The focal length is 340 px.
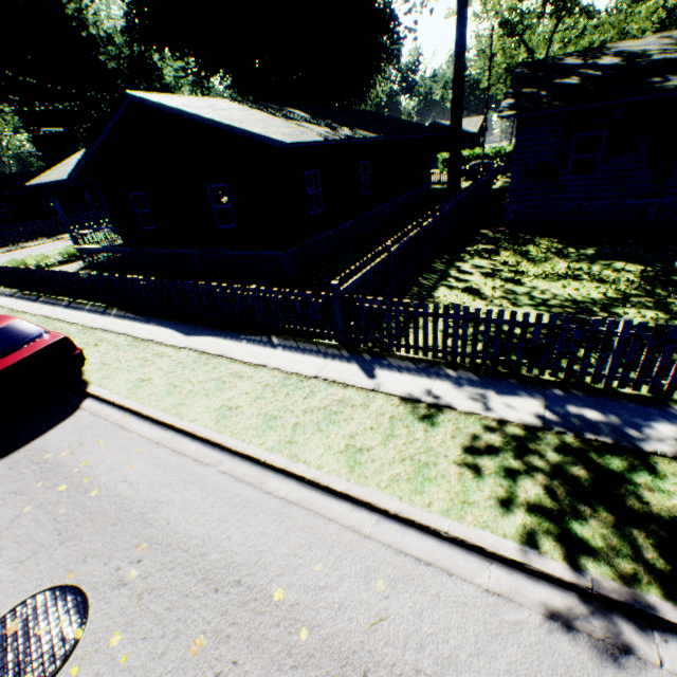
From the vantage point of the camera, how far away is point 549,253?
40.0ft

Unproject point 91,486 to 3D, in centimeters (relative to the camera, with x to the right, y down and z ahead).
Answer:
(-380, 227, 520)

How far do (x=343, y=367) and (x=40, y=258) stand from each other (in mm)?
22507

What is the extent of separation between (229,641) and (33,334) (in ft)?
24.6

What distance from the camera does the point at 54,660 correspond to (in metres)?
3.31

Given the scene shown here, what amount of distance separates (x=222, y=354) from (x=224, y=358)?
0.65ft

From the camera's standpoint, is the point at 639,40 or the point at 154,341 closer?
the point at 154,341

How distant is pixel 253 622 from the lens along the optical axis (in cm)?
340

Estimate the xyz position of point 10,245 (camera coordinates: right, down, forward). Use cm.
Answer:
(-3111, -877, 3206)

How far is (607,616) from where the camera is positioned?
10.3 feet

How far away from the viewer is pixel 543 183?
1420cm

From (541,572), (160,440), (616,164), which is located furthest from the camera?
(616,164)

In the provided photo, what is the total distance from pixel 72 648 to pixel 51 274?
14.8 metres

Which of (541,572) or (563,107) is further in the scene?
(563,107)

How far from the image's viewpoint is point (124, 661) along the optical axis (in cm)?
324

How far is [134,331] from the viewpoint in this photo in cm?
1006

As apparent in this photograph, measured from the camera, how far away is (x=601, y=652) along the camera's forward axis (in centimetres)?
293

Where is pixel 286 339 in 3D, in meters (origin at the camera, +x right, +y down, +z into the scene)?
(-1.31, 0.01, 8.50)

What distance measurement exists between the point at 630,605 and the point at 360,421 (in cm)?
357

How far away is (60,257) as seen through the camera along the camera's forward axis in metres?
20.9

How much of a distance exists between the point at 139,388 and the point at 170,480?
2972 millimetres

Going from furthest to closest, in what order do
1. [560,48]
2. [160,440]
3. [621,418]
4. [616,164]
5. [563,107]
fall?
[560,48] > [616,164] > [563,107] > [160,440] > [621,418]

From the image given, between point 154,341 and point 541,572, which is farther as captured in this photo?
point 154,341
